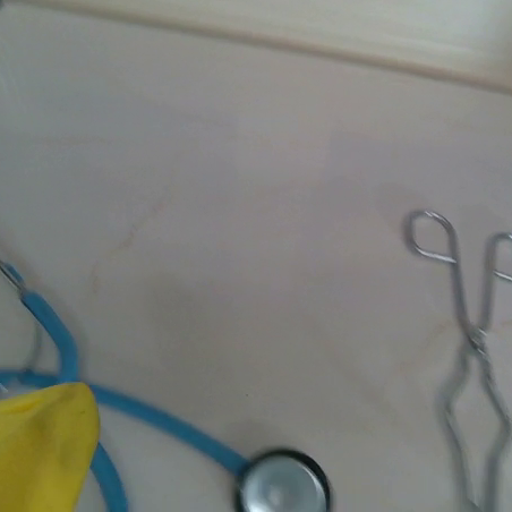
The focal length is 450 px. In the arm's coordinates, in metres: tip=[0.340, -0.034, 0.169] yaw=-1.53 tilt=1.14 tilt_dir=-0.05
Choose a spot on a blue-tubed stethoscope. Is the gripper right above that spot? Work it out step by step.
Blue-tubed stethoscope: at (58, 342)
Where the gripper would land: below the picture
Offset right in the picture ≈ -0.109 m
Offset up in the picture ≈ 0.074 m
Picture right, in the arm's axes = (cos(yaw), sin(yaw)) = (cos(-1.53), sin(-1.53)) = (0.041, -0.999)
Picture up, in the arm's axes = (-sin(yaw), cos(yaw)) = (0.999, 0.041)
Move = offset right × picture right + offset up × picture up = -0.109 × (0.041, -0.999) + 0.074 × (0.999, 0.041) = (0.069, 0.112) m
Target = tip + move = (0.340, -0.034) + (0.069, 0.112) = (0.409, 0.078) m
Length of the move = √(0.069² + 0.112²) = 0.132 m
Lined up (within 0.02 m)? 0.132 ≥ 0.02, so no
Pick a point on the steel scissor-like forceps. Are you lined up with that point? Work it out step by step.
Steel scissor-like forceps: at (472, 331)
Where the gripper would land: below the picture
Offset right in the picture ≈ 0.137 m
Offset up in the picture ≈ 0.107 m
Picture right, in the arm's axes = (cos(yaw), sin(yaw)) = (cos(-1.53), sin(-1.53)) = (0.041, -0.999)
Picture up, in the arm's axes = (-sin(yaw), cos(yaw)) = (0.999, 0.041)
Move = offset right × picture right + offset up × picture up = 0.137 × (0.041, -0.999) + 0.107 × (0.999, 0.041) = (0.113, -0.132) m
Target = tip + move = (0.340, -0.034) + (0.113, -0.132) = (0.453, -0.166) m
Length of the move = √(0.113² + (-0.132)²) = 0.174 m
Lined up (within 0.02 m)? 0.174 ≥ 0.02, so no
